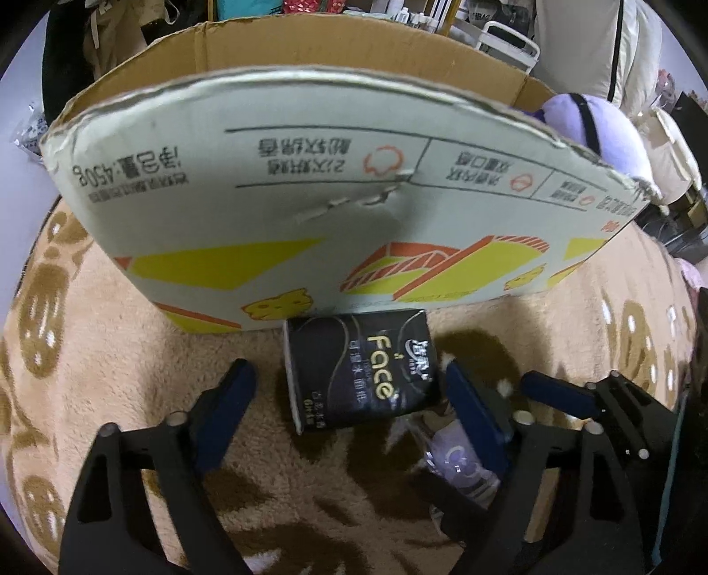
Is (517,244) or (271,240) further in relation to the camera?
(517,244)

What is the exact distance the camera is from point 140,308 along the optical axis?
0.388 ft

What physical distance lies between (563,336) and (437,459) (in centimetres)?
14.0

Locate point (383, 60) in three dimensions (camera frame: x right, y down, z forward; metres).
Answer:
(0.022, -0.147, 0.130)

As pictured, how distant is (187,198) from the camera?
45 mm

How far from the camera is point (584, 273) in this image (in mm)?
199

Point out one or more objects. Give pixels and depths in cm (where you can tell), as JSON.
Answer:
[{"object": "purple plush", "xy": [593, 128]}, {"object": "printed cardboard box", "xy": [309, 186], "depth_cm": 5.0}, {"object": "white rack", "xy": [508, 40]}]

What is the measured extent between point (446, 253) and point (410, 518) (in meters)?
0.130

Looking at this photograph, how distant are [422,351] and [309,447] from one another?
0.222ft

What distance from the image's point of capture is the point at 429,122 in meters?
0.039

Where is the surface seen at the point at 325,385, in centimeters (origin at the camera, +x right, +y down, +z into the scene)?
(-0.9, 3.6, 9.7)

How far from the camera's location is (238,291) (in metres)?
0.084

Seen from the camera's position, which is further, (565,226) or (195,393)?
(195,393)

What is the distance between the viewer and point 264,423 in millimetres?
109

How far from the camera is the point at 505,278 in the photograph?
4.68 inches

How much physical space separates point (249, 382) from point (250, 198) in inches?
3.21

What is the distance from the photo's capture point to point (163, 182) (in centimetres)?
3.9

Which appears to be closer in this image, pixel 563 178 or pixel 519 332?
pixel 563 178
